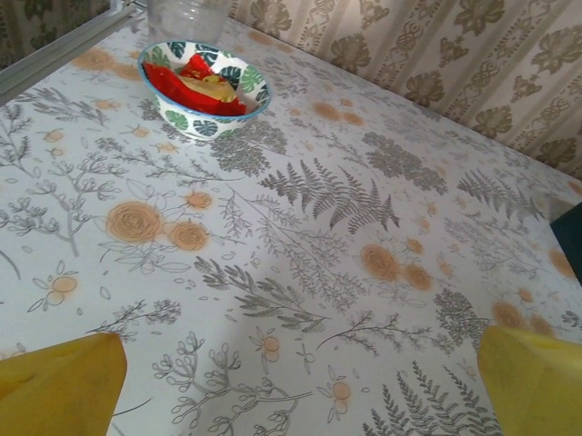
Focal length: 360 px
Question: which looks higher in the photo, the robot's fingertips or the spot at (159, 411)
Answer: The robot's fingertips

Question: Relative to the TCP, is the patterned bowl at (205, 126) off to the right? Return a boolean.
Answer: False

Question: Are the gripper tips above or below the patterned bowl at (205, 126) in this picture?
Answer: Below

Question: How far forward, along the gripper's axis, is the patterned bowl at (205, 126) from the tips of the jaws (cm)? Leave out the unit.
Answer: 24.5

